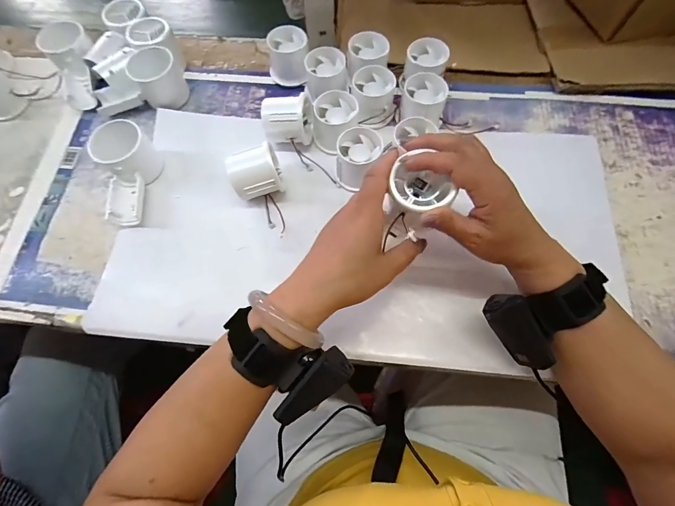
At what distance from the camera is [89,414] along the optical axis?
1.637 ft

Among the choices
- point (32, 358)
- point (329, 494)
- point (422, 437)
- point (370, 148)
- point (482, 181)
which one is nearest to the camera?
point (329, 494)

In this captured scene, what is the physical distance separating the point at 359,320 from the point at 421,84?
29.2 cm

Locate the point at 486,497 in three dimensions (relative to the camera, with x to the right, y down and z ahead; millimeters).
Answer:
(100, 164, 229)

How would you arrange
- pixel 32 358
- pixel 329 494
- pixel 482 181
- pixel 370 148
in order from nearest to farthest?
pixel 329 494, pixel 482 181, pixel 370 148, pixel 32 358

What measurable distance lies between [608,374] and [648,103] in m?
0.38

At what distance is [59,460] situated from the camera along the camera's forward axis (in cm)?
45.2

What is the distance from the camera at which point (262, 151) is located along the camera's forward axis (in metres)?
0.36

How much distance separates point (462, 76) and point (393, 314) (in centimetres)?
34.6

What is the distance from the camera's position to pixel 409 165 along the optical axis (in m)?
0.28

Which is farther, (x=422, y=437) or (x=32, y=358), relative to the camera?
(x=32, y=358)

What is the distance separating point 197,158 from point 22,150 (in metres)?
0.23

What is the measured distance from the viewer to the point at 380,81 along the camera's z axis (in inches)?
16.57

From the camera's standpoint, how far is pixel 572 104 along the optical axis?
446 millimetres

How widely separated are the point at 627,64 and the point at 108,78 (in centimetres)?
74.2

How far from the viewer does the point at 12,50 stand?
1.709ft

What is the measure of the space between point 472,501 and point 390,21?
61.7 centimetres

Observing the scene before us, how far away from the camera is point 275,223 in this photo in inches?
15.65

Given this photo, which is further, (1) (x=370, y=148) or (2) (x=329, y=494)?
(1) (x=370, y=148)

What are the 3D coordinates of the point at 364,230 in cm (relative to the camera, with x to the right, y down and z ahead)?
(2.1, -1.7, 26.4)

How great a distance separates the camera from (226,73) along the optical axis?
0.49 m

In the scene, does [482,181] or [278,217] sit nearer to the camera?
[482,181]

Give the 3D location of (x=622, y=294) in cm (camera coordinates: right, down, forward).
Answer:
(30.0, 4.3, 36.1)
